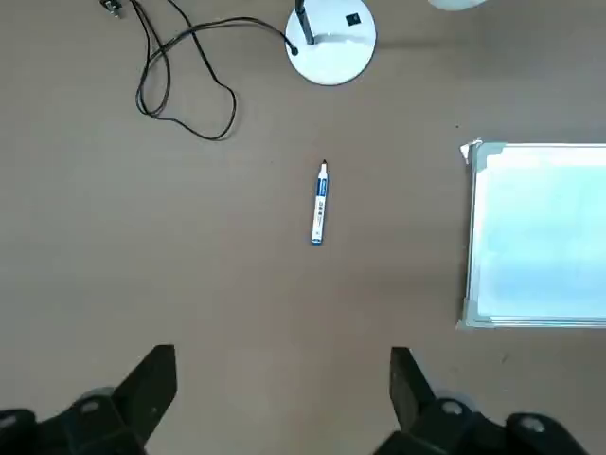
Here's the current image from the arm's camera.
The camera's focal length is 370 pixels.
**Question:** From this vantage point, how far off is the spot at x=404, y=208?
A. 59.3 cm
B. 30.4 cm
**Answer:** A

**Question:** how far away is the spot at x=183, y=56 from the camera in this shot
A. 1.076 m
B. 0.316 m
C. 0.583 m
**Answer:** C

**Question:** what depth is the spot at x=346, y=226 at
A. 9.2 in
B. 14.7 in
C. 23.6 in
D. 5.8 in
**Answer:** C

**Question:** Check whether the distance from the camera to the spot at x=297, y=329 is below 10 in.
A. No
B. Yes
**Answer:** A

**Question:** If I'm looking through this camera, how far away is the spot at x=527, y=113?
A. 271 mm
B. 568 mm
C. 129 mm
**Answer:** B

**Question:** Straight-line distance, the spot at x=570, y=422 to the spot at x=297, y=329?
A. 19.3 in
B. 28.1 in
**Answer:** A

